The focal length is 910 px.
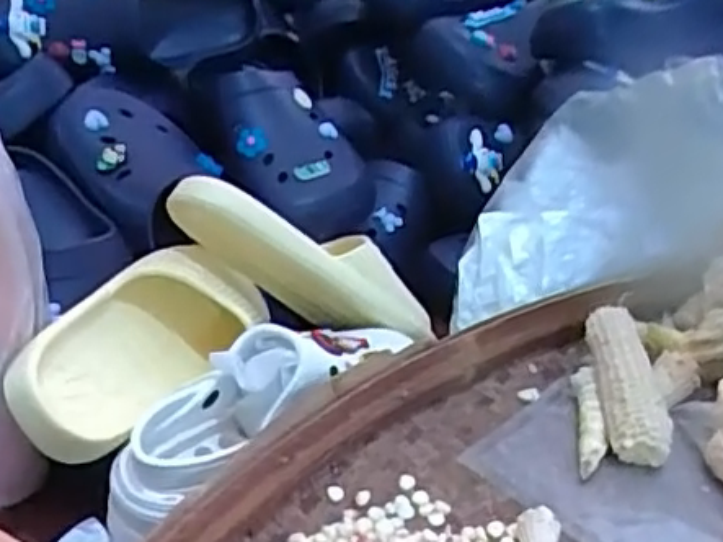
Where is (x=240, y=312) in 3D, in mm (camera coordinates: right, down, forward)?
(-85, 29, 640)

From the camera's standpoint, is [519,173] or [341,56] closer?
[519,173]

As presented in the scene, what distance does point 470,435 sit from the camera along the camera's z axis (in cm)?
61.9

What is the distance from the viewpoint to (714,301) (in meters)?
0.65

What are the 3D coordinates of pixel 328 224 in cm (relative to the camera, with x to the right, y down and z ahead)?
(-2.8, -4.0, 77.5)

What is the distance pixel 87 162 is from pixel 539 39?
444mm

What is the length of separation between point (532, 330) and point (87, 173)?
14.65 inches

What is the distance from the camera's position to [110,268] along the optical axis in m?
0.63

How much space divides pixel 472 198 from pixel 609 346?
293mm

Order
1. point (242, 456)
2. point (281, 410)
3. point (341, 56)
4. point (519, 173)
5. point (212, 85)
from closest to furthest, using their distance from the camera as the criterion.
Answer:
point (242, 456) → point (281, 410) → point (519, 173) → point (212, 85) → point (341, 56)

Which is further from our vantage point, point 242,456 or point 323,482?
point 323,482

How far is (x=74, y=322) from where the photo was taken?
1.906 feet

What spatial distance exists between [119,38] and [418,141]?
323mm

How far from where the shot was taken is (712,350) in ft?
2.07

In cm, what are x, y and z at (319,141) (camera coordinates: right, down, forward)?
(-3.7, -11.3, 79.3)

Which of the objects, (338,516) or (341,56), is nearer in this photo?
(338,516)

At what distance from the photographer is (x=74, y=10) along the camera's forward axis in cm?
88.7

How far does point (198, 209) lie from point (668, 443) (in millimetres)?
348

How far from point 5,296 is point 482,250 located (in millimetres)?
384

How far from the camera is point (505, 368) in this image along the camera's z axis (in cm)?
67.1

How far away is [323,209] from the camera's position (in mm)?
768

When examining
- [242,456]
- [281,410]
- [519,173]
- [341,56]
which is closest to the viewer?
[242,456]

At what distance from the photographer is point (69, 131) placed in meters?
0.75
